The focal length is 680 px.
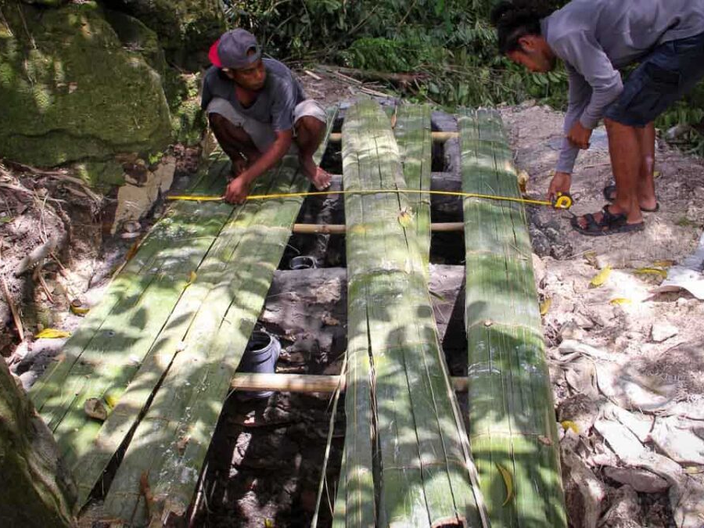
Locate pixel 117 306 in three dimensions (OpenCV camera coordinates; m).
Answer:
(-1.05, 0.19, 3.02)

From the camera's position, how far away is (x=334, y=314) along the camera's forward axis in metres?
3.22

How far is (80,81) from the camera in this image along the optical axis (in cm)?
364

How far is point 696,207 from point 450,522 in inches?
107

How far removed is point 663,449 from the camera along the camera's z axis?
7.78 feet

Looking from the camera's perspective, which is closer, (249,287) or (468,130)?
(249,287)

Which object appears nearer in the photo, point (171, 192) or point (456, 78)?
point (171, 192)

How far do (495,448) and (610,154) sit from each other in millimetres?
1987

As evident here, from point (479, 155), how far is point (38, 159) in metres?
2.63

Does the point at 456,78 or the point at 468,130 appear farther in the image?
the point at 456,78

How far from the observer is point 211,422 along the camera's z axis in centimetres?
241

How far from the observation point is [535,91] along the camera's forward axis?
7.12m

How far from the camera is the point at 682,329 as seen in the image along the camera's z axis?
9.50 ft

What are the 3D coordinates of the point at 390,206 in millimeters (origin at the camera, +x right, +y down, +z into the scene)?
(210, -311, 3687)

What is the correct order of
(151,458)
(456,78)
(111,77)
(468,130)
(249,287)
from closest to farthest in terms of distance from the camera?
(151,458) < (249,287) < (111,77) < (468,130) < (456,78)

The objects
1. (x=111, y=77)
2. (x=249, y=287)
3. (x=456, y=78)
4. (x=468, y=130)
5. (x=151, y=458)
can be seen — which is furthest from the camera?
(x=456, y=78)

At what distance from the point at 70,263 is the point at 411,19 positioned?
5530mm

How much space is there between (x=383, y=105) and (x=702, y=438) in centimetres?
356

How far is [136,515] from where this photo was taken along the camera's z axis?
2.07m

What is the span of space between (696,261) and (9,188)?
345cm

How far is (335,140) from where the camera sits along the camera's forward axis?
4.83 metres

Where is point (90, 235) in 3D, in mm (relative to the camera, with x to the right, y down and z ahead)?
(-1411, -156, 3616)

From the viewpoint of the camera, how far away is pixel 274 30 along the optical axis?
6965 mm
